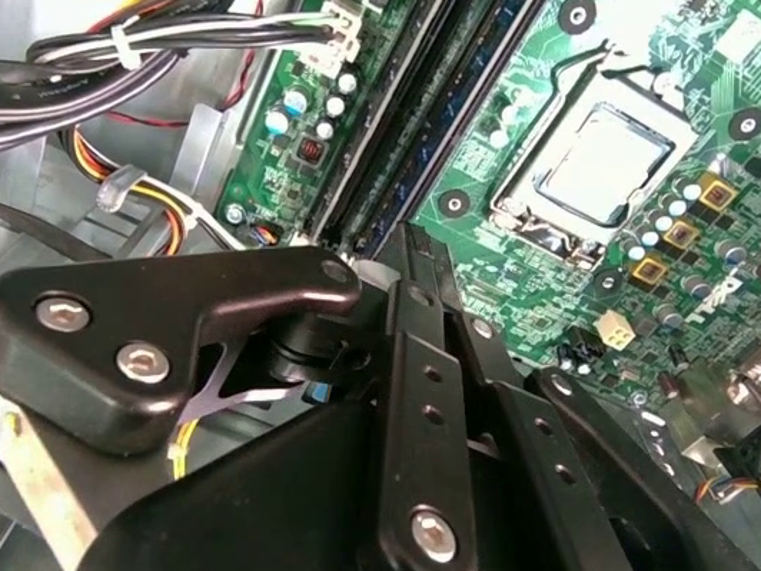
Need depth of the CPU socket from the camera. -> 7.8 in
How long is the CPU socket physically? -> 2.9 in
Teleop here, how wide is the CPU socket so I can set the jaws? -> 2.0 in
